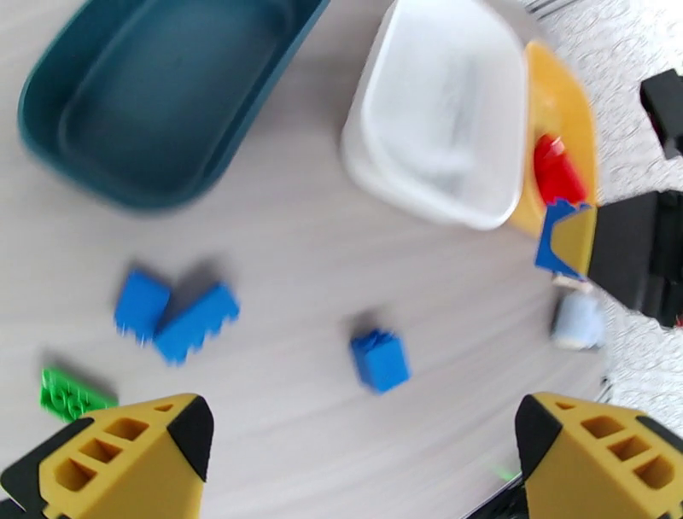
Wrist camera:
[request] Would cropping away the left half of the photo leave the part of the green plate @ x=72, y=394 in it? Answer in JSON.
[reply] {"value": "no"}
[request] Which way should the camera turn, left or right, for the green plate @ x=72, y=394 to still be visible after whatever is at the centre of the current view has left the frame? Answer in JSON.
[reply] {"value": "left"}
